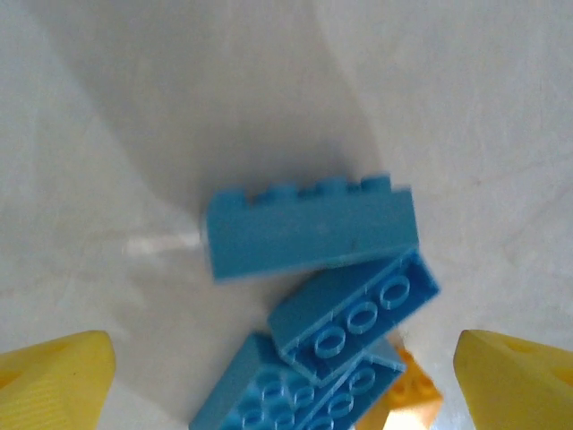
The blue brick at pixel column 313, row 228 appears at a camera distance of 9.9 cm.
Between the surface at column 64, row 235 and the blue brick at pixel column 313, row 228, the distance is 7.8 cm.
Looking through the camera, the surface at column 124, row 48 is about 9.3 cm away.
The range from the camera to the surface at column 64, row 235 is 11.0 cm.
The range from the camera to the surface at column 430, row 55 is 12.0 cm.
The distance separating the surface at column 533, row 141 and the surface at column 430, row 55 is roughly 7.1 cm.
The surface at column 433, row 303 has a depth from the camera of 18.3 cm.
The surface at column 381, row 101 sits 12.2 cm from the camera.
